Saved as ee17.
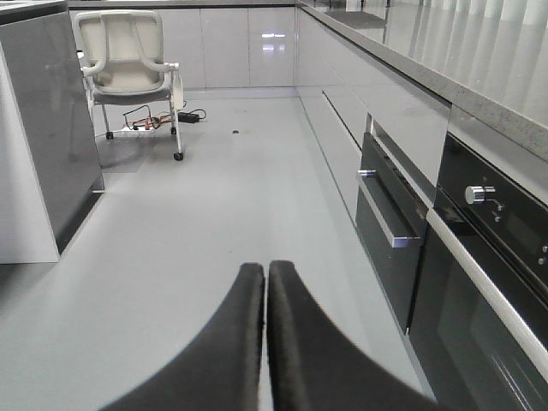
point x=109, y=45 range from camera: 225 cm
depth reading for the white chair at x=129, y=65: 234 cm
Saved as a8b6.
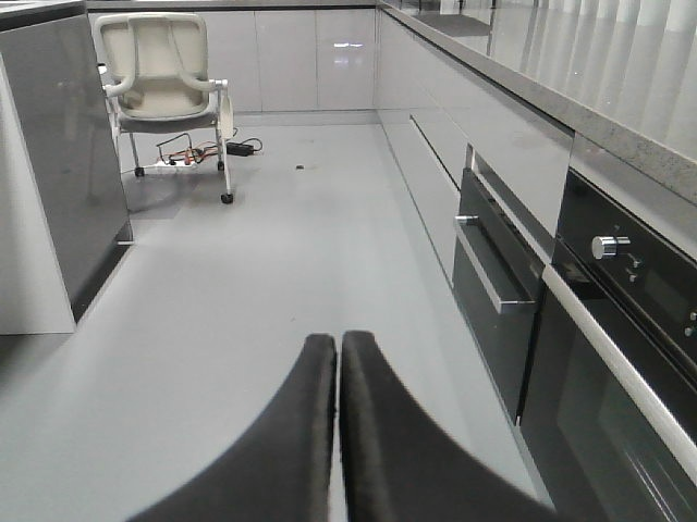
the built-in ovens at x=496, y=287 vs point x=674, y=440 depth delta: 59 cm
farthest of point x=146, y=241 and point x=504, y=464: point x=146, y=241
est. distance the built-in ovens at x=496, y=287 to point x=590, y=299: 37 cm
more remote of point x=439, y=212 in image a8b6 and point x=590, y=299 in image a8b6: point x=439, y=212 in image a8b6
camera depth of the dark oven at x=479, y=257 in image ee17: 74 cm
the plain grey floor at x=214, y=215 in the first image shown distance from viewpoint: 199 cm
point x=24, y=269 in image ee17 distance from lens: 164 cm
